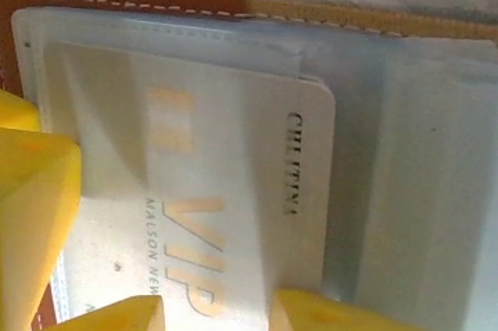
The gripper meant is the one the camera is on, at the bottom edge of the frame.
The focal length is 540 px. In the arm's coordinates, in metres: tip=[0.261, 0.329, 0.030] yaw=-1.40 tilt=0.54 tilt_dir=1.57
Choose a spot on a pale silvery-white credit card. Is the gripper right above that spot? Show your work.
Pale silvery-white credit card: at (226, 182)
Where the gripper would land: (233, 301)
Error right in the image: about -0.001 m
Error up in the image: about 0.024 m
Image right, in the arm's axes = (cos(yaw), sin(yaw)) = (cos(-1.40), sin(-1.40)) = (0.170, -0.985)
Image up, in the arm's axes = (-sin(yaw), cos(yaw)) = (0.985, 0.170)
Move = error right * image right + error up * image up = -0.001 * (0.170, -0.985) + 0.024 * (0.985, 0.170) = (0.023, 0.005) m
Target = tip + move = (0.261, 0.329) + (0.023, 0.005) = (0.284, 0.334) m
Distance to move = sqrt(0.023^2 + 0.005^2) = 0.024 m
Lined up (within 0.02 m)? 0.024 >= 0.02, so no
